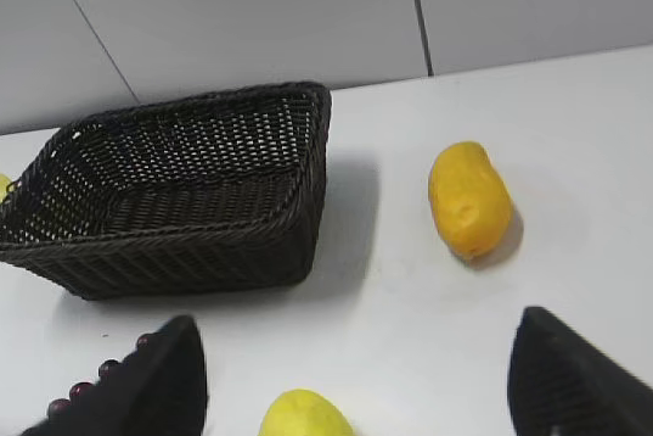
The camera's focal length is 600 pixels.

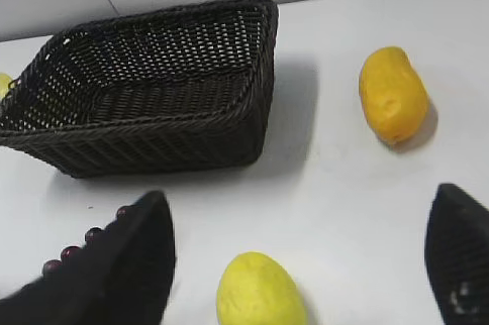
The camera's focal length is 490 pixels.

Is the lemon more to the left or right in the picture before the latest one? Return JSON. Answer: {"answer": "right"}
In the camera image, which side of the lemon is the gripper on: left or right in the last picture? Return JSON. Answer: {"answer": "left"}
